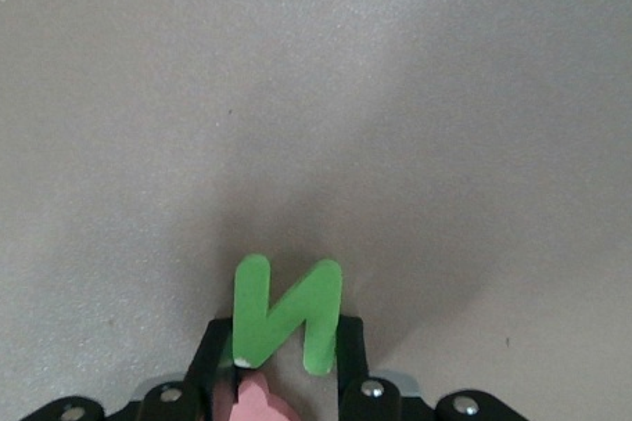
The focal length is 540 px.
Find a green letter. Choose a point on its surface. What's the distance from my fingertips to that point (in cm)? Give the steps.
Where the fingertips would meet: pixel (283, 347), depth ≈ 16.4 cm
Green letter: pixel (262, 328), depth ≈ 14.6 cm
Ahead = object depth − fingertip depth = 14.6 − 16.4 = -1.8 cm
Right of the fingertips ≈ -0.5 cm
Down from the fingertips ≈ -1.2 cm
Distance = √(ahead² + right² + down²) = √((-1.8)² + (-0.5)² + (-1.2)²) = 2.2 cm
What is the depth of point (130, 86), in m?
0.154
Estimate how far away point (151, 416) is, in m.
0.108
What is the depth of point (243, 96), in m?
0.153
